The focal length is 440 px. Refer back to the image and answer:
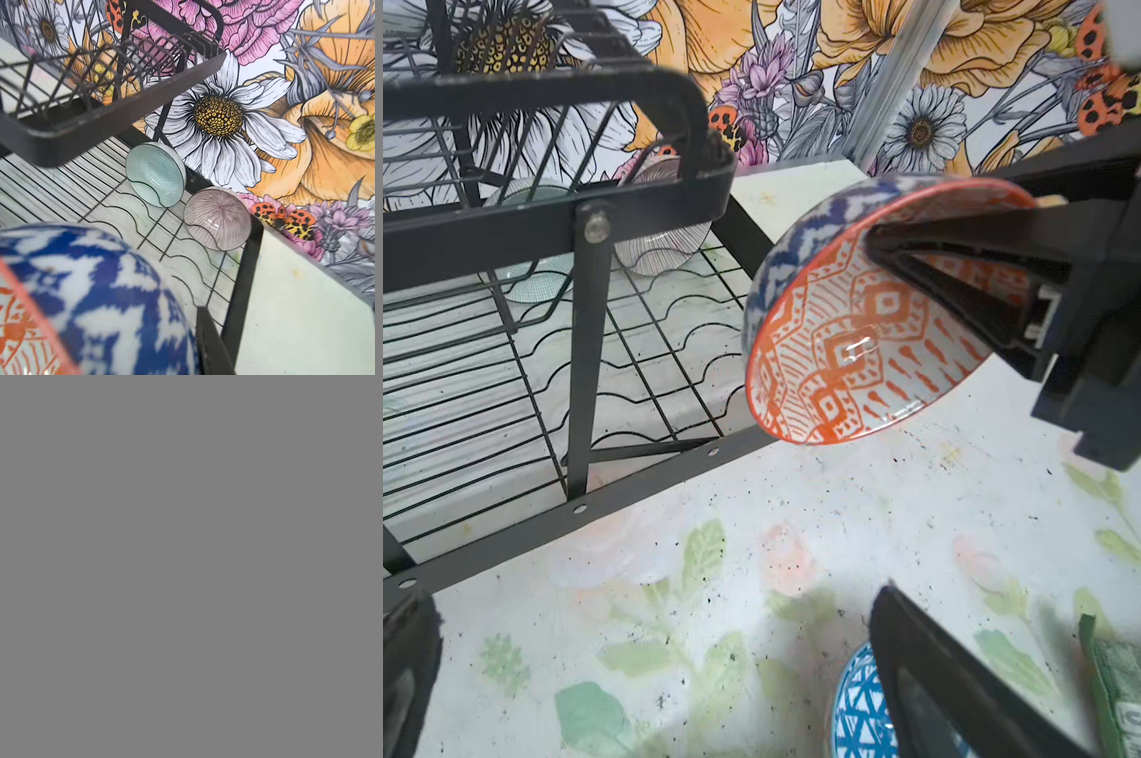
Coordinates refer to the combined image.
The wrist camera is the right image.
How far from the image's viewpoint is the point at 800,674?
0.994 feet

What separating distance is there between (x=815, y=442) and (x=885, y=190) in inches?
4.12

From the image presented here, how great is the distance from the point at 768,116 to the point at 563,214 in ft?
1.998

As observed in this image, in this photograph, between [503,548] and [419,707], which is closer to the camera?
[419,707]

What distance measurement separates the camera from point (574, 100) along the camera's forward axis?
92 mm

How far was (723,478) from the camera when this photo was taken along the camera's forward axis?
359mm

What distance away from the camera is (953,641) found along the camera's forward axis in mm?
87

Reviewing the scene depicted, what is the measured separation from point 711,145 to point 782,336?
9.4 cm

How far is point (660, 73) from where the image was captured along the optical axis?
0.332 feet

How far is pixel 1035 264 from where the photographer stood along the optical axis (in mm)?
159

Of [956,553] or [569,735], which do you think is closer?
[569,735]

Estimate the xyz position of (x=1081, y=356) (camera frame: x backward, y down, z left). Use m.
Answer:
(-0.171, -0.008, -0.099)

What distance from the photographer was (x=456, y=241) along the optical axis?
9.5cm

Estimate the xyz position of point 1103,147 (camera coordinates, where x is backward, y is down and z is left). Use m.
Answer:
(-0.165, -0.068, -0.102)

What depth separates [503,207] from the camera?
0.099 metres

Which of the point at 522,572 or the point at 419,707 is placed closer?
the point at 419,707

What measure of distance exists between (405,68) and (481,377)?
27.2cm
